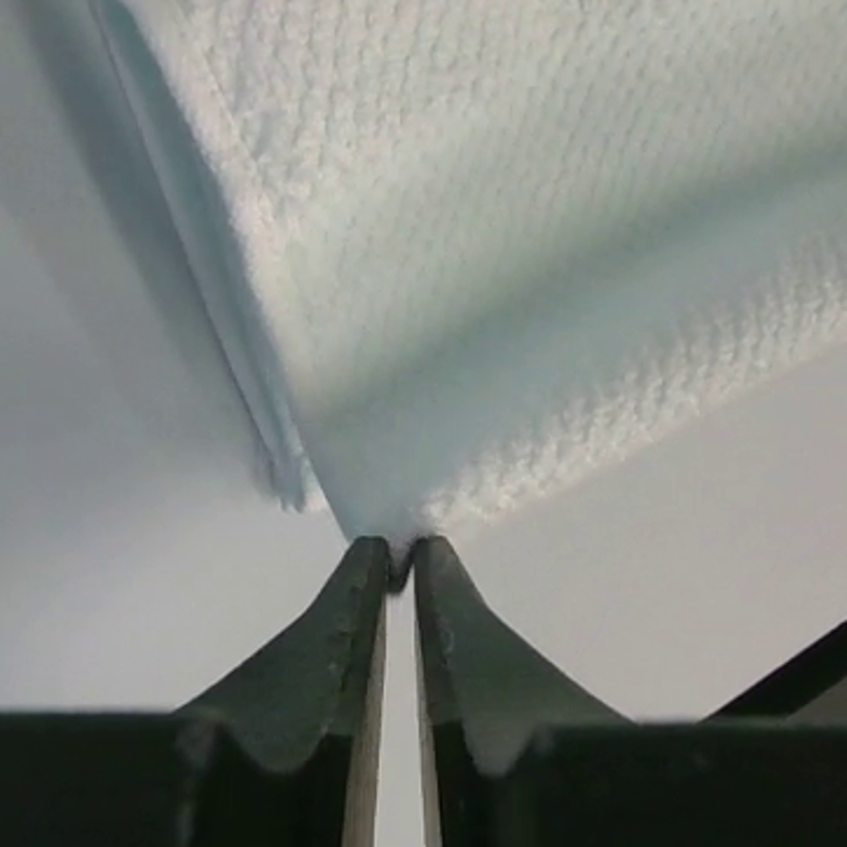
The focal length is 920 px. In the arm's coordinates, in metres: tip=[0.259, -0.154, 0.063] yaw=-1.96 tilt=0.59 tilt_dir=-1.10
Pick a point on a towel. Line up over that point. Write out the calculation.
Towel: pixel (536, 162)
Going straight down, the gripper lands at: (345, 495)
Gap right in the picture ≈ 0.047 m
Gap up in the picture ≈ 0.054 m
Picture right, in the arm's axes = (cos(yaw), sin(yaw)) = (cos(-1.96), sin(-1.96)) = (-0.379, -0.925)
Picture up, in the arm's axes = (-sin(yaw), cos(yaw)) = (0.925, -0.379)
Move = gap right * picture right + gap up * picture up = 0.047 * (-0.379, -0.925) + 0.054 * (0.925, -0.379) = (0.032, -0.064) m
New position = tip + move = (0.259, -0.154) + (0.032, -0.064) = (0.291, -0.218) m
Distance to move = sqrt(0.032^2 + (-0.064)^2) = 0.072 m
Lined up before the move (within 0.02 m)? 0.072 >= 0.02, so no
